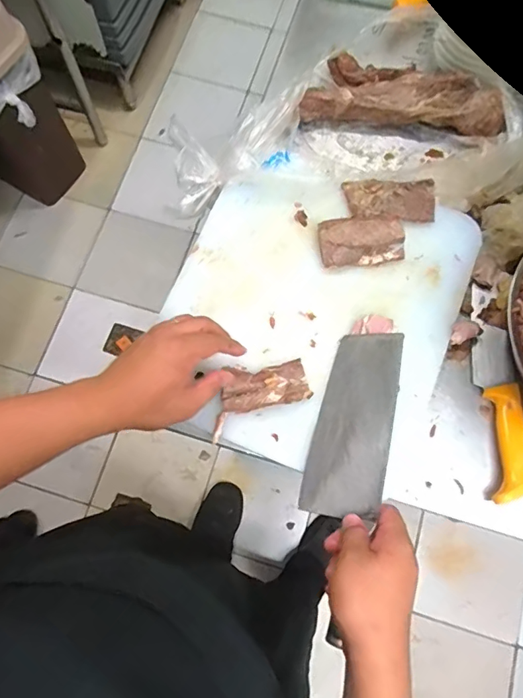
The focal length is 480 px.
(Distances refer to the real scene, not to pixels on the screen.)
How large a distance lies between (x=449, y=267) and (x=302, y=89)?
307mm

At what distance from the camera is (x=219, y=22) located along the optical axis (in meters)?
1.842

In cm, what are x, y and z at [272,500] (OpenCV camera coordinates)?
(3.1, 43.0, 137.5)

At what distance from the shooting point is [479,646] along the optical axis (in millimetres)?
1276

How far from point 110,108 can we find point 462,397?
162.2 cm

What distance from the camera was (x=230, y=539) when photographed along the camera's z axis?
1337mm

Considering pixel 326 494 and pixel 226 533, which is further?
pixel 226 533

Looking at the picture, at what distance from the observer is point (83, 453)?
139.1 cm

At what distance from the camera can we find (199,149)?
664mm

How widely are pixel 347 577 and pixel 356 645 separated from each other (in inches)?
1.93

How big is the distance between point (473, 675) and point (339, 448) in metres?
1.125

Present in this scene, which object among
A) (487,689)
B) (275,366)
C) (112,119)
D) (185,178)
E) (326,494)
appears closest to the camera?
(326,494)

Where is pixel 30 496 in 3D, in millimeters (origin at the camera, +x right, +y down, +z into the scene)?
(-636, 405, 1330)

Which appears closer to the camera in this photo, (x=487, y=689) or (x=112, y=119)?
(x=487, y=689)

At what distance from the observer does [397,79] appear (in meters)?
0.689

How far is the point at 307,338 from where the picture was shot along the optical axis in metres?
0.599

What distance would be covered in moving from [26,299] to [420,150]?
1.256 meters

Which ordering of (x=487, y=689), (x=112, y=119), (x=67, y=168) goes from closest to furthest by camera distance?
(x=487, y=689) < (x=67, y=168) < (x=112, y=119)

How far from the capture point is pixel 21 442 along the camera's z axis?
1.332 ft

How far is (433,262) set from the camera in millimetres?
628

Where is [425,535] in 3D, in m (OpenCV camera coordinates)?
(0.456, 0.518, 1.346)

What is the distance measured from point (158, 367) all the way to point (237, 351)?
3.97 inches
